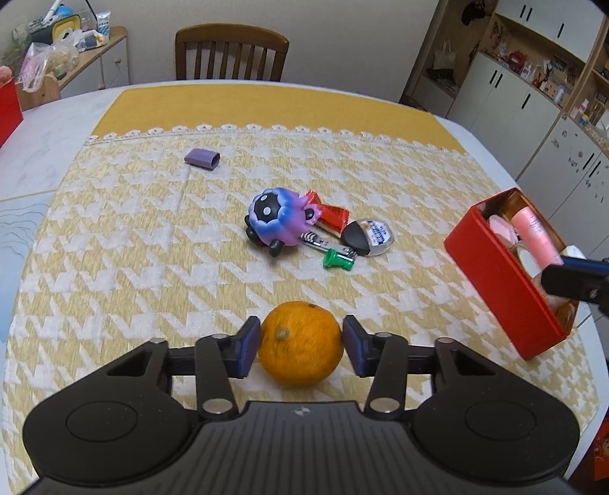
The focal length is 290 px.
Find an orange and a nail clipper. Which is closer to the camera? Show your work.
Orange: pixel (300, 342), depth ≈ 12.1 cm
Nail clipper: pixel (315, 239), depth ≈ 26.2 cm
Depths: 12.1 < 26.2
Closer to the camera: orange
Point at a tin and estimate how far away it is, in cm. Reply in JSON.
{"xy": [502, 281], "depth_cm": 24.2}
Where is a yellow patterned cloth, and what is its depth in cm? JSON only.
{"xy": [152, 266], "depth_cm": 21.7}
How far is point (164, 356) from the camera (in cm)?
8.5
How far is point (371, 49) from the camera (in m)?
1.006
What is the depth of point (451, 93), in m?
2.166
